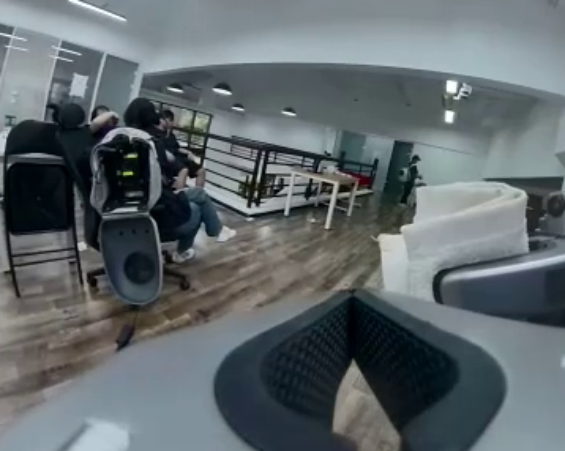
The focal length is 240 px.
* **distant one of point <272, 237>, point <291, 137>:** point <291, 137>
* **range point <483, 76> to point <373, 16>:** 5 ft
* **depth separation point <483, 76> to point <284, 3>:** 4 ft
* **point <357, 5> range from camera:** 7 ft
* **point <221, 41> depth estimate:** 11 ft
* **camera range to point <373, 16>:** 6 ft
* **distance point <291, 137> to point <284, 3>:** 10 ft
